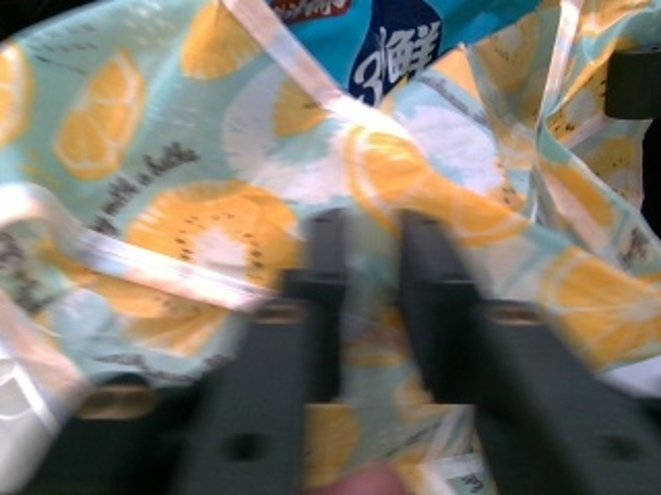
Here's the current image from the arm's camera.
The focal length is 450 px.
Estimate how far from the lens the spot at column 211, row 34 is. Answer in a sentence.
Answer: It's about 9.9 cm away.
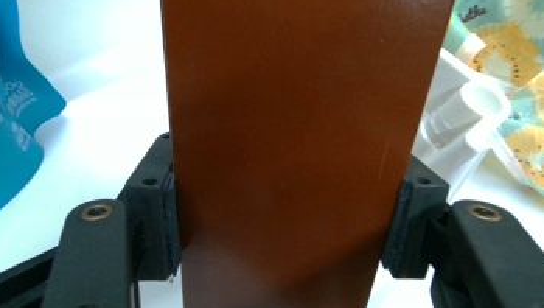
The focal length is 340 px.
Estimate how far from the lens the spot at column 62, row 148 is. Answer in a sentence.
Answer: It's about 17.4 cm away.
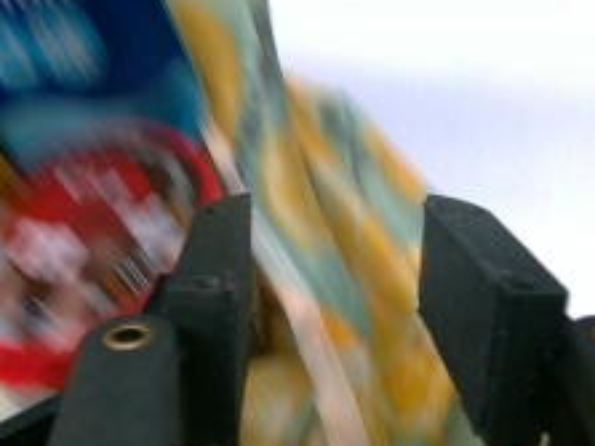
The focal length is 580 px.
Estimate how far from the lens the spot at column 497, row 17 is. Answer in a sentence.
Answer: It's about 30.4 cm away.
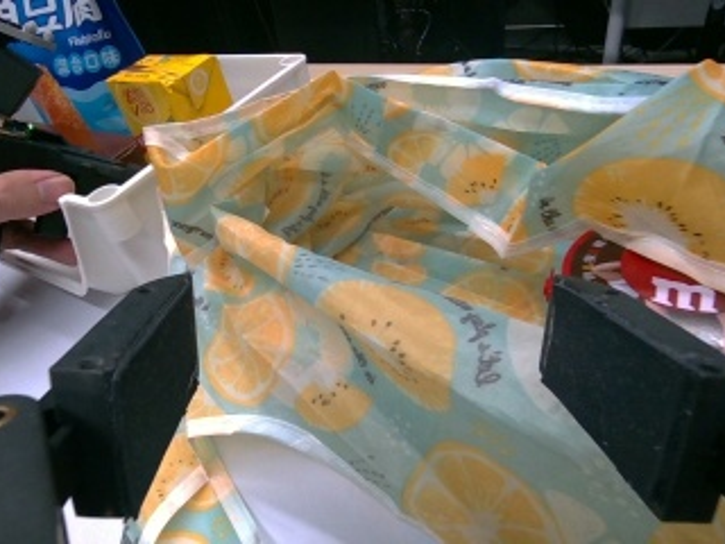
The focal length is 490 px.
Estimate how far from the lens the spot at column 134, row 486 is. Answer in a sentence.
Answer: It's about 6.6 cm away.
